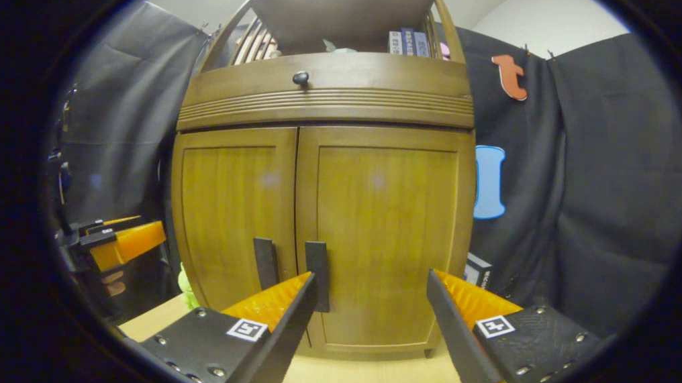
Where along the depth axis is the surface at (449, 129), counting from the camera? I'd estimate 0.305 m.
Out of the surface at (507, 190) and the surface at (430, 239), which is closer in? The closer one is the surface at (430, 239).
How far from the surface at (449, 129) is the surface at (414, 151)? roughly 0.078 m
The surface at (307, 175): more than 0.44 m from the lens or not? no
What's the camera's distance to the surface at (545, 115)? It's 0.597 m away.
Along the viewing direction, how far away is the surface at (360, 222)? 0.327 m.
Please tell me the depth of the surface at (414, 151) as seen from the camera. 0.311 m.
